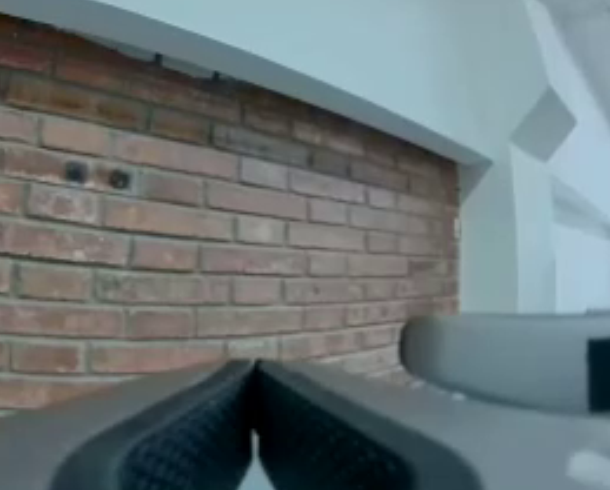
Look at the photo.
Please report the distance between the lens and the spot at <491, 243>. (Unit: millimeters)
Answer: 1035 mm
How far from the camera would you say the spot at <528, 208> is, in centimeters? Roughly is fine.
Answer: 104 cm
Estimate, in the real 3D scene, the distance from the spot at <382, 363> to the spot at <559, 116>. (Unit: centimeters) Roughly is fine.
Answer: 94 cm
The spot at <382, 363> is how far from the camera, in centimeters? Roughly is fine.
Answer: 87 cm
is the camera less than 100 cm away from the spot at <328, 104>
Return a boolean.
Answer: true
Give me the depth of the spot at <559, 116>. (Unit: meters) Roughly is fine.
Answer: 1.02 m
